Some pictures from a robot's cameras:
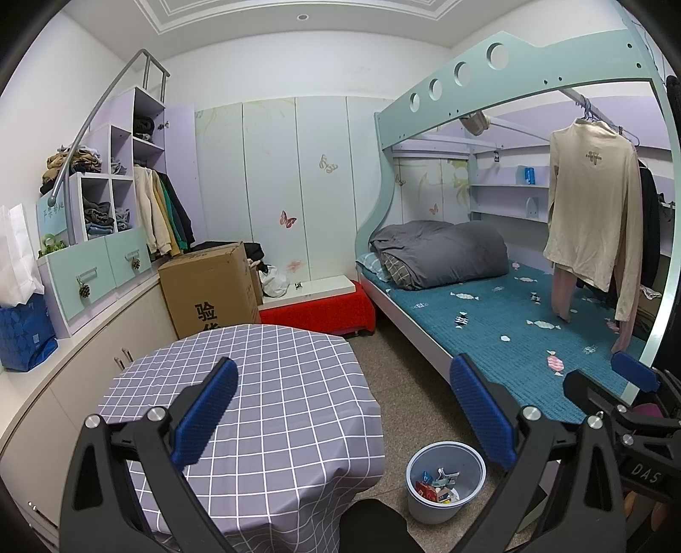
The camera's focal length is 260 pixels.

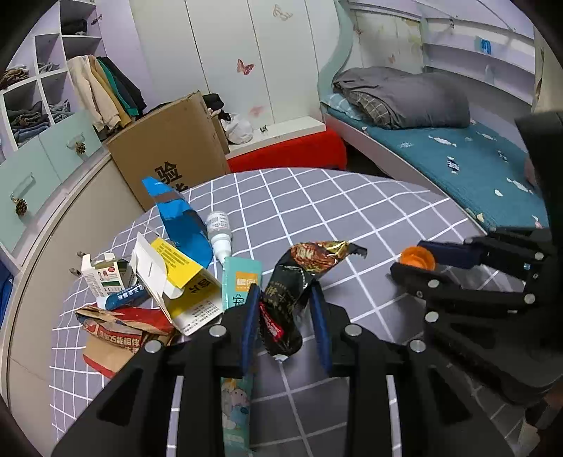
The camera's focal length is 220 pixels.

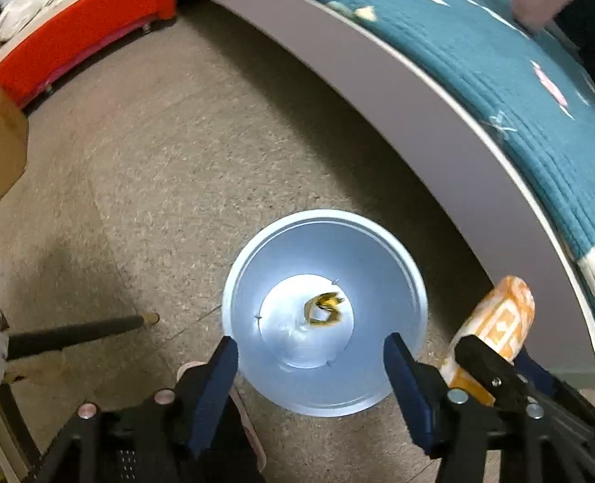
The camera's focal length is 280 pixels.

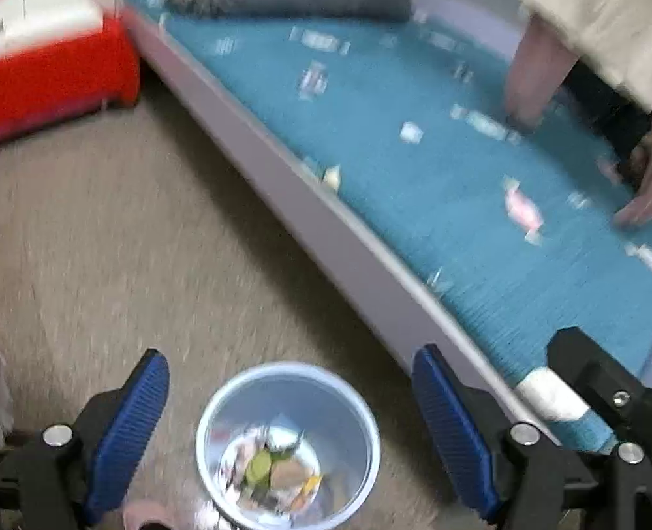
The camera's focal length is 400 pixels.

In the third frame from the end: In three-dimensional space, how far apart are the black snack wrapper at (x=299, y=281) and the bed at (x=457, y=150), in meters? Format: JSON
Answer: {"result_m": 1.195}
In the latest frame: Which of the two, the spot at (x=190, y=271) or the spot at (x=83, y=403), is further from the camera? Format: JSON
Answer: {"result": "spot at (x=190, y=271)"}
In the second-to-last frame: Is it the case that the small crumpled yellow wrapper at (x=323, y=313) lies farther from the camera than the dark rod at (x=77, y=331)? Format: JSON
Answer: {"result": true}
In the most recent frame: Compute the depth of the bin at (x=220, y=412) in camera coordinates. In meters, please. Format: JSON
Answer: {"result_m": 0.533}
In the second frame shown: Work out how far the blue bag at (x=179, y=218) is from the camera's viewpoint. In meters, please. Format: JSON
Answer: {"result_m": 0.175}
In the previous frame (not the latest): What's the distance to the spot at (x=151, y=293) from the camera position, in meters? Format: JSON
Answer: {"result_m": 0.556}
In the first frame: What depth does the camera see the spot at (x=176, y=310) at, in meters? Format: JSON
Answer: {"result_m": 1.176}
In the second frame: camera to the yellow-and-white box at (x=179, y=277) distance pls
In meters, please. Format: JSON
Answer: {"result_m": 0.128}
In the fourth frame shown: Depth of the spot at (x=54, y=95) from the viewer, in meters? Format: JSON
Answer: {"result_m": 1.047}
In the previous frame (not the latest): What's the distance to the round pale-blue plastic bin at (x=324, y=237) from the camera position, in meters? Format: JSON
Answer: {"result_m": 0.405}
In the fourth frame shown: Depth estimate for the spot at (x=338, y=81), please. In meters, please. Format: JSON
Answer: {"result_m": 0.829}
